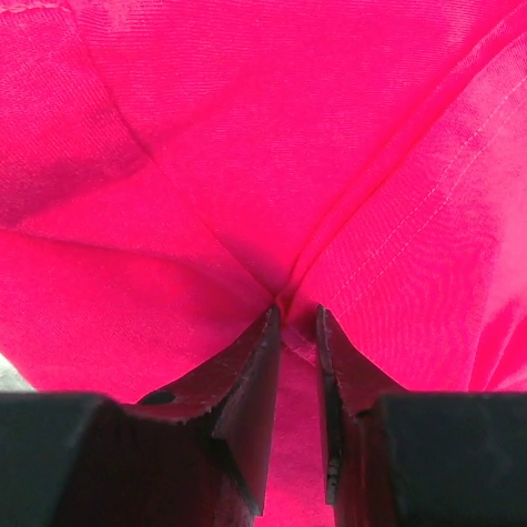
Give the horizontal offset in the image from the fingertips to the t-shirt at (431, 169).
right by 4 centimetres
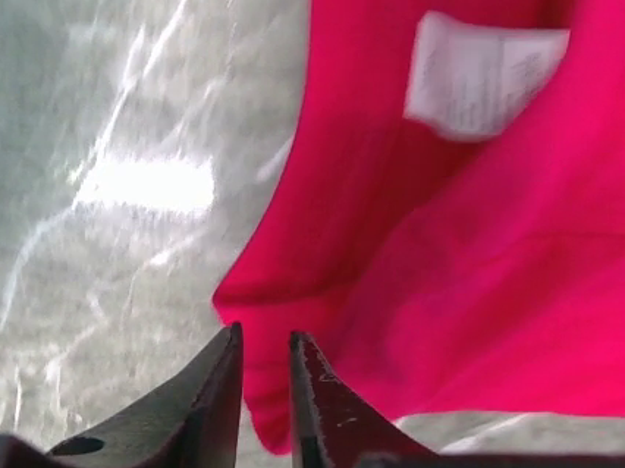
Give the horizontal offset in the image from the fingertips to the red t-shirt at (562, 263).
right by 9 centimetres
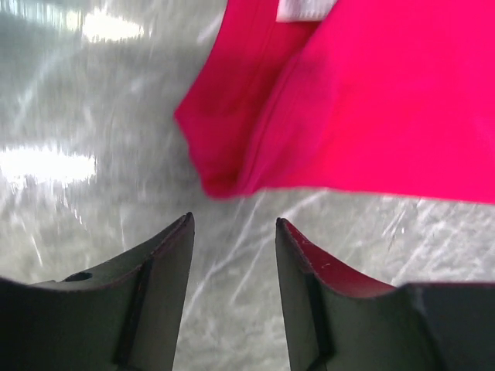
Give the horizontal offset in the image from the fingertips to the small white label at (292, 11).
right by 3 centimetres
